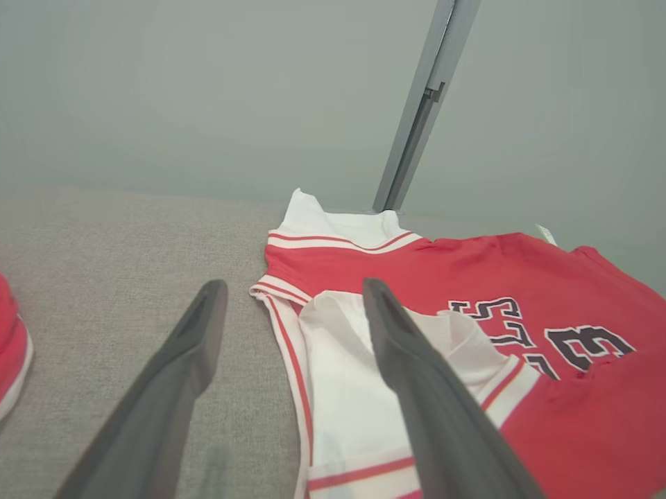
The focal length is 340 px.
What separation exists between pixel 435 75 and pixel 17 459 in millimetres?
727

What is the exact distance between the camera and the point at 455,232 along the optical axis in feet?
1.373

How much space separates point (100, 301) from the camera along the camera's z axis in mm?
200

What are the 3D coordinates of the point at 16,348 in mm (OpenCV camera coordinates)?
(-159, 50, 151)

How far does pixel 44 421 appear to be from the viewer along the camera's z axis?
13.6 centimetres

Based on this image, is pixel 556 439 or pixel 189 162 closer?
pixel 556 439

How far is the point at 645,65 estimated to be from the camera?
701mm

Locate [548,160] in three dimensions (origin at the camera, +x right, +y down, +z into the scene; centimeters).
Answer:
(46.8, -19.4, 78.1)

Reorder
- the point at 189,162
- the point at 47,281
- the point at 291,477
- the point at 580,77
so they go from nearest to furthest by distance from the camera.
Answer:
the point at 291,477, the point at 47,281, the point at 189,162, the point at 580,77

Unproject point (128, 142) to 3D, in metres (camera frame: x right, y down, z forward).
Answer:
(-0.352, -0.186, 0.559)

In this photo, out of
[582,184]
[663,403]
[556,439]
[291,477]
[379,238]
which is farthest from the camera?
[582,184]

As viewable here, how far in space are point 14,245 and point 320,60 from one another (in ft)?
1.668

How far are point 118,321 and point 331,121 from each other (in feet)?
1.754

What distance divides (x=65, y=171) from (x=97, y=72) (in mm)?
184

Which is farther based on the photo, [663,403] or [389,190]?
[389,190]

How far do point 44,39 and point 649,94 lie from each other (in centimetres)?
111.0

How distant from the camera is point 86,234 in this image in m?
0.260

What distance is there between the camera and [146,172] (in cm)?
59.4

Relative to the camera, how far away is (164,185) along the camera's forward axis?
614 millimetres

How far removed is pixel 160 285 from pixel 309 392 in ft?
0.419

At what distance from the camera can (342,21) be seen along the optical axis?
547 millimetres

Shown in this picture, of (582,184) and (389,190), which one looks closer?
(389,190)

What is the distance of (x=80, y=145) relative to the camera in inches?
21.27
